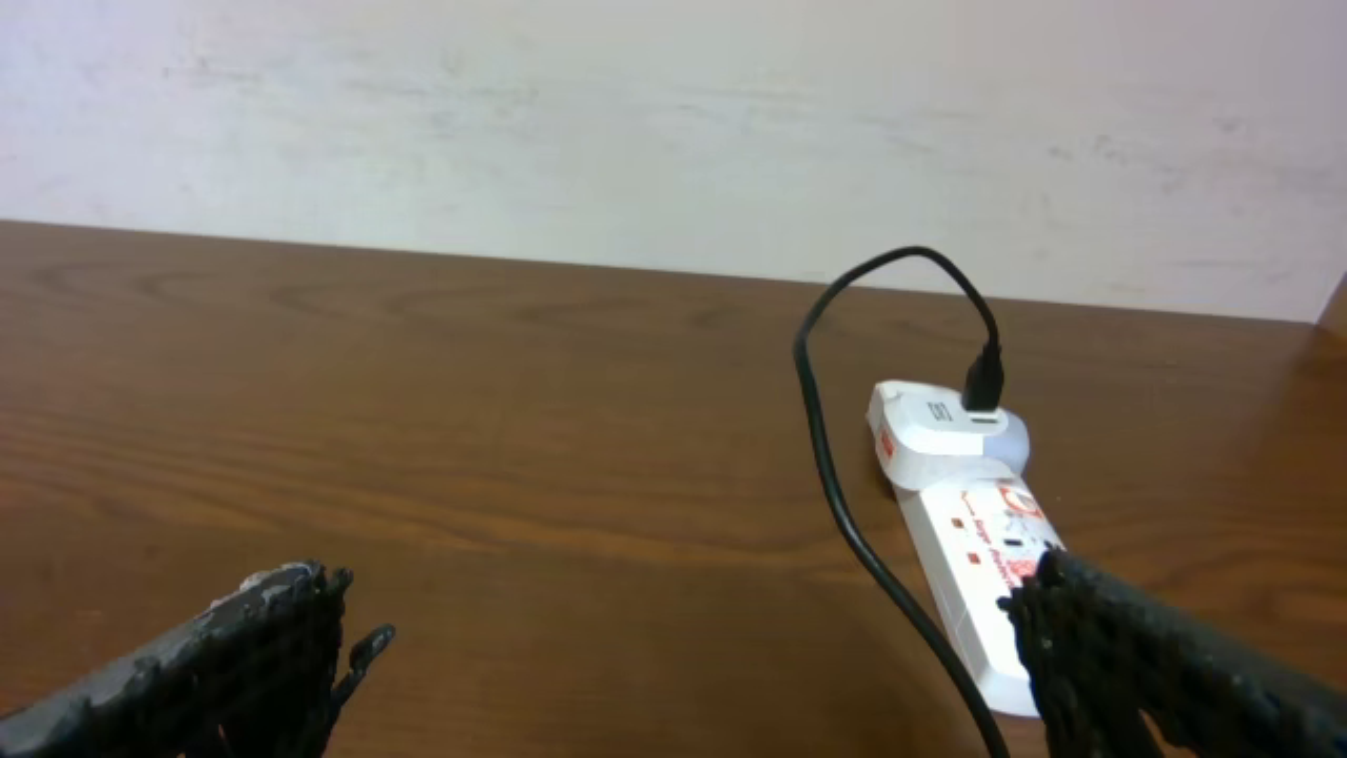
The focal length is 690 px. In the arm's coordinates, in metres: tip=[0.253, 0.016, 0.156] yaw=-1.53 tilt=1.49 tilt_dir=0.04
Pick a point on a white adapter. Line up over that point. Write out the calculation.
White adapter: at (952, 451)
Going straight down, the gripper lands: below the image
Error right in the image ≈ 0.140 m
Error up in the image ≈ 0.204 m
Image right, in the arm's axes = (cos(yaw), sin(yaw)) = (cos(-1.53), sin(-1.53)) = (0.041, -0.999)
Image up, in the arm's axes = (-sin(yaw), cos(yaw)) = (0.999, 0.041)
Move = error right × image right + error up × image up = 0.140 × (0.041, -0.999) + 0.204 × (0.999, 0.041) = (0.210, -0.131) m
Target = tip + move = (0.253, 0.016) + (0.210, -0.131) = (0.463, -0.115) m
Length of the move = √(0.210² + (-0.131)²) = 0.248 m
Lined up before the move (within 0.02 m)? 0.248 ≥ 0.02, so no
